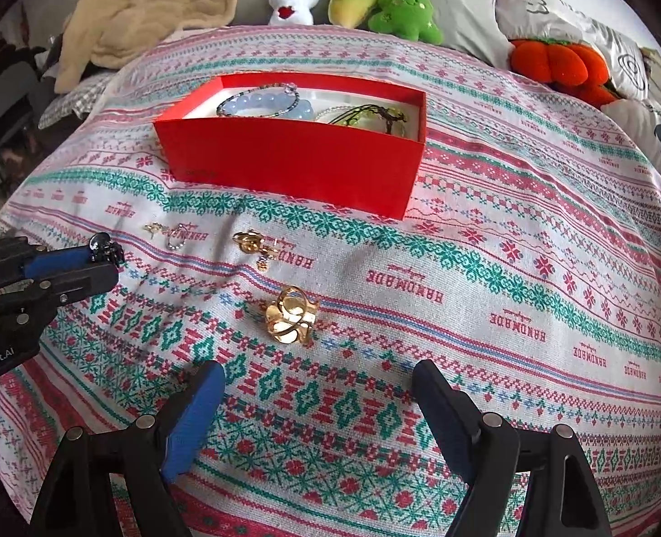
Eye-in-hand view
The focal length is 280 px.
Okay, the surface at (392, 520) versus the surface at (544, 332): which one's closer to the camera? The surface at (392, 520).
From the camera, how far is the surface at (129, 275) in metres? 0.145 m.
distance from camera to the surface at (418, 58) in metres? 0.318 m.
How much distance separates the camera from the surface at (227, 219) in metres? 0.165 m.
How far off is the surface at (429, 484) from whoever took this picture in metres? 0.082 m.
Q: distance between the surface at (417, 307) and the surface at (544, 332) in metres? 0.086 m.
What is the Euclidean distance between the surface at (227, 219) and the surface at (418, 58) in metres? 0.382 m.
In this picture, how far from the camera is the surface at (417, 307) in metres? 0.134 m.
